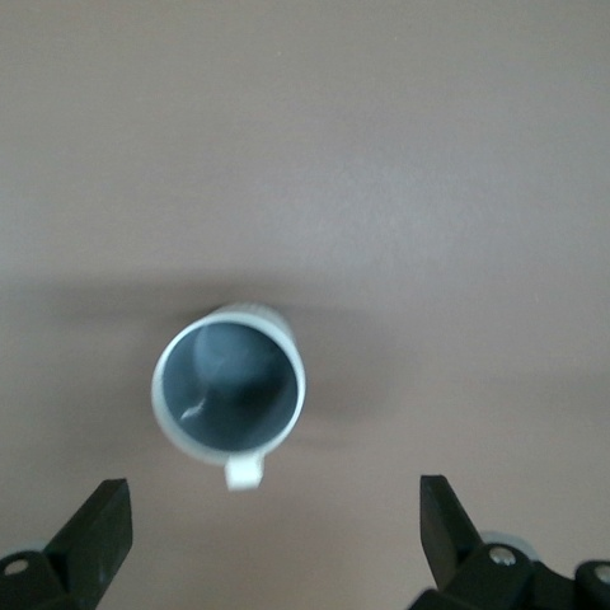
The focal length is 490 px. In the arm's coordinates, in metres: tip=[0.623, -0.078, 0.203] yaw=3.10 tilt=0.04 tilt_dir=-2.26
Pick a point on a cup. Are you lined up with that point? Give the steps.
Cup: at (231, 388)
Spot straight below the gripper: (284, 366)
Error right in the image ≈ -0.039 m
Error up in the image ≈ -0.017 m
Image right, in the arm's axes = (cos(yaw), sin(yaw)) = (cos(3.10), sin(3.10)) = (-0.999, 0.042)
Image up, in the arm's axes = (-sin(yaw), cos(yaw)) = (-0.042, -0.999)
Move = error right * image right + error up * image up = -0.039 * (-0.999, 0.042) + (-0.017) * (-0.042, -0.999) = (0.040, 0.015) m
Target = tip + move = (0.623, -0.078) + (0.040, 0.015) = (0.663, -0.063) m
Distance to move = sqrt(0.040^2 + 0.015^2) = 0.043 m
Lined up (within 0.02 m)? 0.043 >= 0.02, so no
